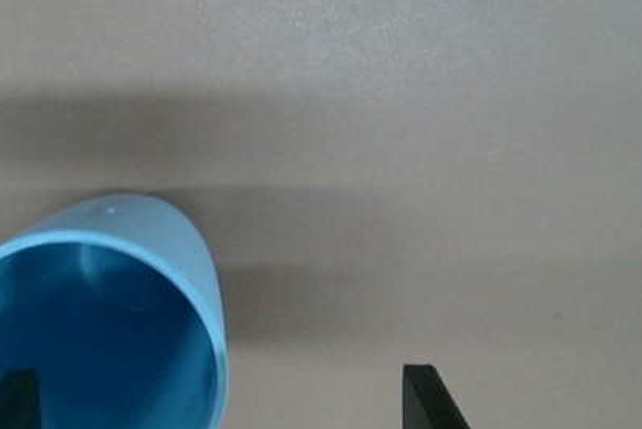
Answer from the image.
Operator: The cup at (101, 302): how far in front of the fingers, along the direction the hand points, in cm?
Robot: 9.0 cm
